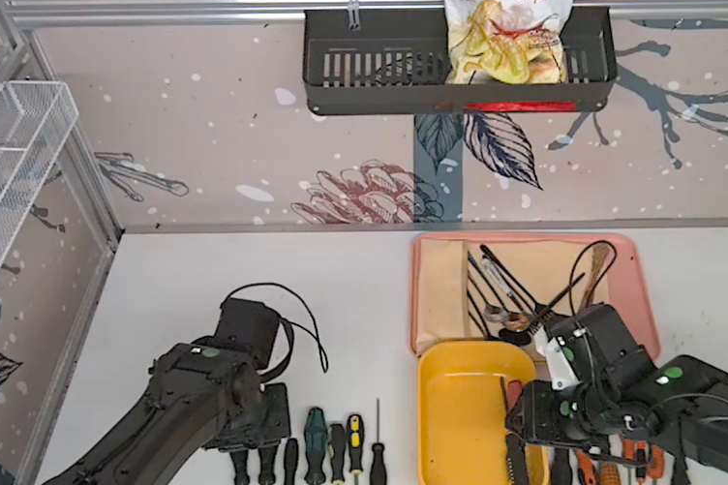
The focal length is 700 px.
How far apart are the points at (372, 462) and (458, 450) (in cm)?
11.7
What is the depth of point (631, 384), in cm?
65.8
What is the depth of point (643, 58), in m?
1.063
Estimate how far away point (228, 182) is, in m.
1.219
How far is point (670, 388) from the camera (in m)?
0.613
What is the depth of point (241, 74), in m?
1.067
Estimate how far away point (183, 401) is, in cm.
58.1
